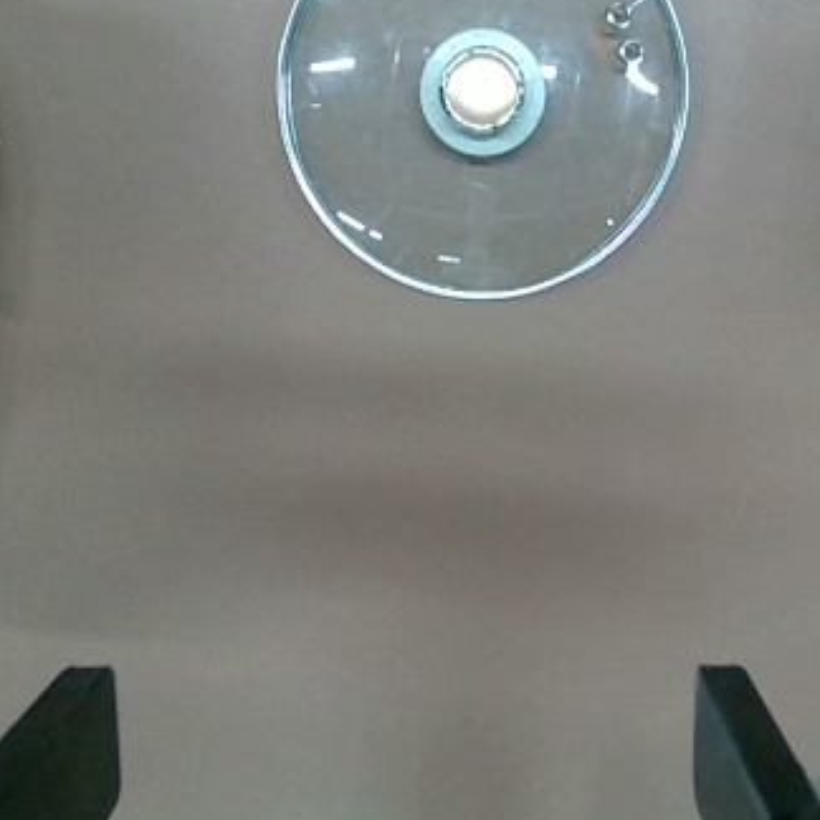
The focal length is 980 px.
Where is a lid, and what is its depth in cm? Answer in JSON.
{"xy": [482, 64], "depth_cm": 51.5}
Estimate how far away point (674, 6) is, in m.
0.566
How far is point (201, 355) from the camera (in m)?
0.609
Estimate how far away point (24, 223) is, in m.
0.597
